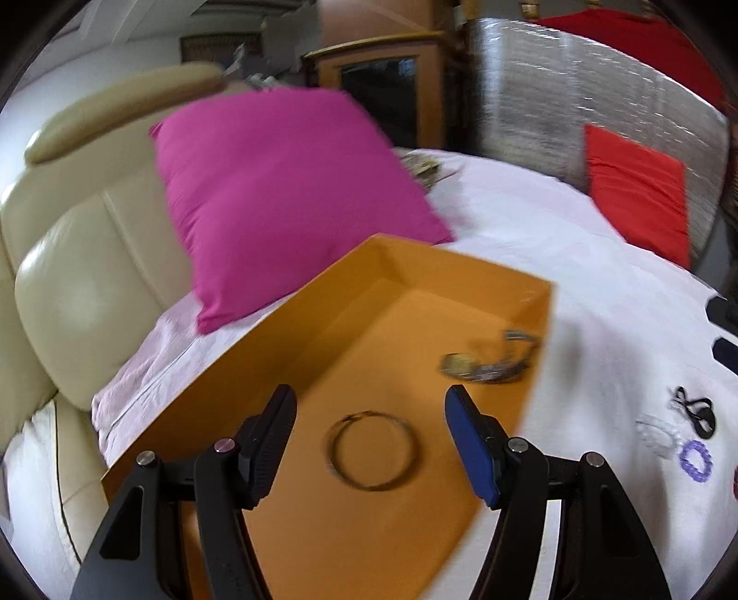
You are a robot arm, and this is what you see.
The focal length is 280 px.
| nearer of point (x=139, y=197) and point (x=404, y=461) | Point (x=404, y=461) |
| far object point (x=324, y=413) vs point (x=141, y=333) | Point (x=141, y=333) |
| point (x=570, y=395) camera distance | 19.4 cm |
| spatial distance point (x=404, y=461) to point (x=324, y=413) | 7.3 cm |
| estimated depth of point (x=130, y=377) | 25.5 cm |
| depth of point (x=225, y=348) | 28.6 cm |
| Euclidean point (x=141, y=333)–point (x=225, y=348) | 14.4 cm |
